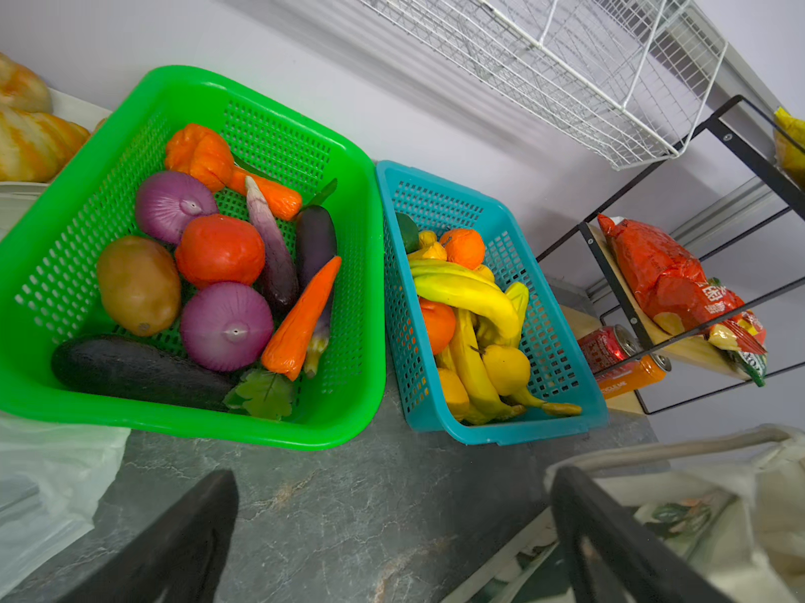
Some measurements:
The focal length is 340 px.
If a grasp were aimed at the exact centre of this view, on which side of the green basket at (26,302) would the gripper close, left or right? Right.
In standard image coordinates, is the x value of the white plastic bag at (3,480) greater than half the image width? No.
